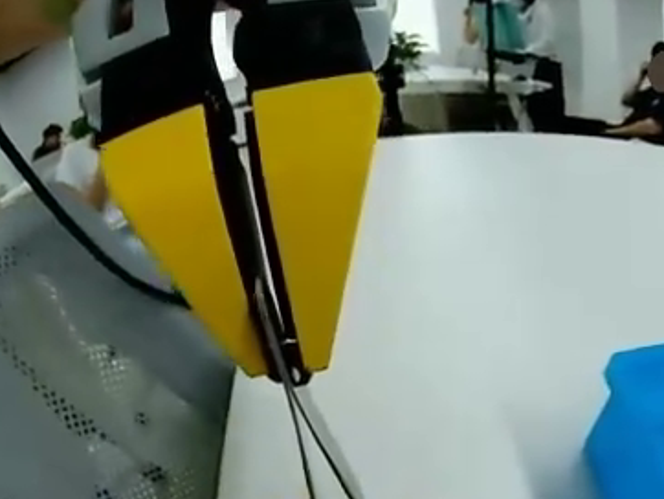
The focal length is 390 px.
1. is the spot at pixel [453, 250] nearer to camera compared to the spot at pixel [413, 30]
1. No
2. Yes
2.
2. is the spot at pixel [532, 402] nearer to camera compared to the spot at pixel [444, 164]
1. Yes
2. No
1.
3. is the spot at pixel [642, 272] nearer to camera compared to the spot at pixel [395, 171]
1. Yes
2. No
1.
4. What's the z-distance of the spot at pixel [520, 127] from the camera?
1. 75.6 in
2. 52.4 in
1.
